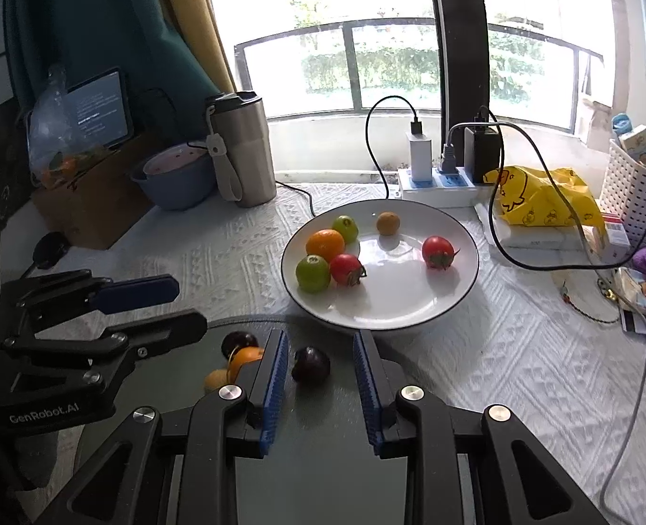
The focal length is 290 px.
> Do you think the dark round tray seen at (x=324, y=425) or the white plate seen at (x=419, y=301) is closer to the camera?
The dark round tray is closest.
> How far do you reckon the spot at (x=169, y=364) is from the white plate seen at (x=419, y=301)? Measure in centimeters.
Approximately 22.2 cm.
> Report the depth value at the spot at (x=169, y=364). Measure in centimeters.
It's 22.0 cm away.
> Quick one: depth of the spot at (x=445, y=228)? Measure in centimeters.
The spot at (x=445, y=228) sits about 27.3 cm away.
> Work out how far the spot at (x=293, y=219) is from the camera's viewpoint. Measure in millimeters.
It's about 372 mm away.
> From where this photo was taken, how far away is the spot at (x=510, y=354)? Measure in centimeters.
It's 18.0 cm away.
